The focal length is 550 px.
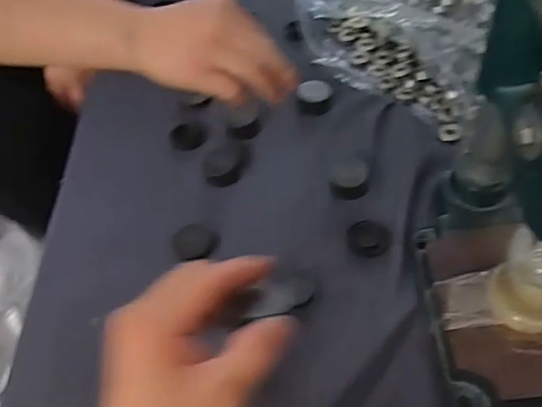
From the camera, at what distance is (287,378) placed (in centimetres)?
36.4

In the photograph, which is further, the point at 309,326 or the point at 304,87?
the point at 304,87

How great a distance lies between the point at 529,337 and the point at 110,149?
15.28 inches

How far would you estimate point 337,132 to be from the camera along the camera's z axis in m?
0.524

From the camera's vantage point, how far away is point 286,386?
0.361 meters

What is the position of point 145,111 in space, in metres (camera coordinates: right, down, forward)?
(-0.127, -0.093, 0.554)

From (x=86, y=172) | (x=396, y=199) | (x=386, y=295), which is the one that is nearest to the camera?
(x=386, y=295)

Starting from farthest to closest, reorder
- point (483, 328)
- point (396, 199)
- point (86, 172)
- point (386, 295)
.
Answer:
point (86, 172) > point (396, 199) > point (386, 295) > point (483, 328)

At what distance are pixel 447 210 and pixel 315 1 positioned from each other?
0.278m

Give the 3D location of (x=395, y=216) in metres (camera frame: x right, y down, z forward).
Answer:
(0.102, 0.011, 0.450)

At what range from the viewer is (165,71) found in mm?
435

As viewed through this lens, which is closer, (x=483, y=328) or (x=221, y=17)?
(x=483, y=328)

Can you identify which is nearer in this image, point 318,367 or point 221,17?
point 318,367

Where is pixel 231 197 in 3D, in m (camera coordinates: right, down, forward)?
(-0.035, -0.006, 0.488)

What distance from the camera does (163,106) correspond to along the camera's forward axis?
0.558m

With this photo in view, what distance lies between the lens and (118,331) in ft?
0.885

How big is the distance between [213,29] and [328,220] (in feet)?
0.587

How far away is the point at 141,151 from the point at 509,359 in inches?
14.10

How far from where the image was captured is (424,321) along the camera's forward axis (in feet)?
1.264

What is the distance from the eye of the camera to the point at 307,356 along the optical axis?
37.6 centimetres

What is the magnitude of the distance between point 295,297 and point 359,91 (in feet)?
0.811

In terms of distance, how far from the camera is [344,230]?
1.486ft

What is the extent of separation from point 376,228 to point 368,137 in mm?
104
